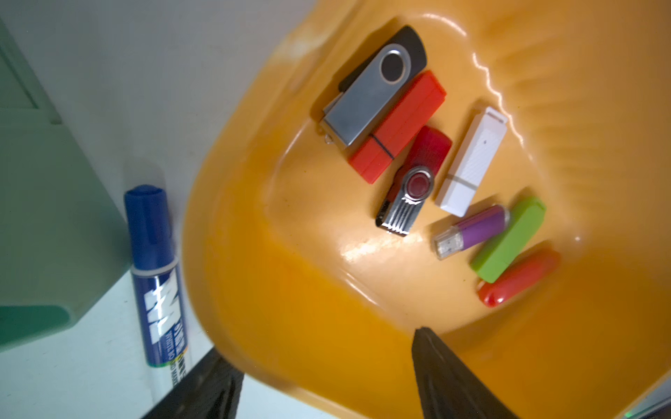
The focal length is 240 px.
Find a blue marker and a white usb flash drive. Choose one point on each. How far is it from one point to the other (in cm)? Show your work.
Blue marker: pixel (154, 269), depth ≈ 10.5 cm
White usb flash drive: pixel (488, 128), depth ≈ 11.4 cm
Offset in the image plane ≈ 16.7 cm
Depth offset = 11.4 − 10.5 = 0.9 cm
Straight-line distance = √(offset in the image plane² + depth offset²) = √(16.7² + 0.9²) = 16.7 cm
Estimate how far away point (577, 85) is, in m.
0.099
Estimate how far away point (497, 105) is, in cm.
11.8
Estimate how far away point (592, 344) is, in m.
0.149
